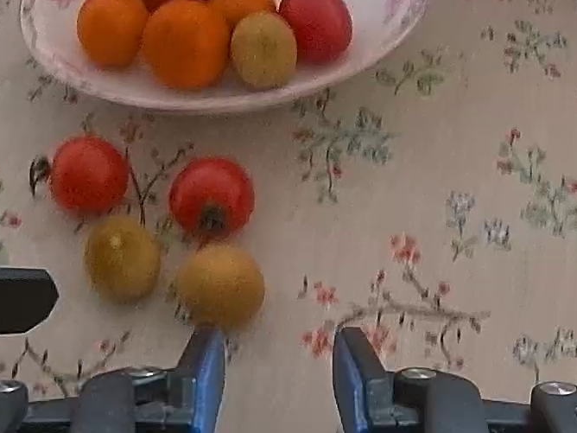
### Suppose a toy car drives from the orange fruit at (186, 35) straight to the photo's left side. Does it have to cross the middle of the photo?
no

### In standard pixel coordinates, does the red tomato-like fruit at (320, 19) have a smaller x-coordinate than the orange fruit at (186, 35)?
no

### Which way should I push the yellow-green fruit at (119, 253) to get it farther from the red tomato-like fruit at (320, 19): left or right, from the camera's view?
left

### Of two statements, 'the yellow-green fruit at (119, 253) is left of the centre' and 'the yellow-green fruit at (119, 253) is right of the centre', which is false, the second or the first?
the second

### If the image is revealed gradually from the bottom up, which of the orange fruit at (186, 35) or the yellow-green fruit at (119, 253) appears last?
the orange fruit

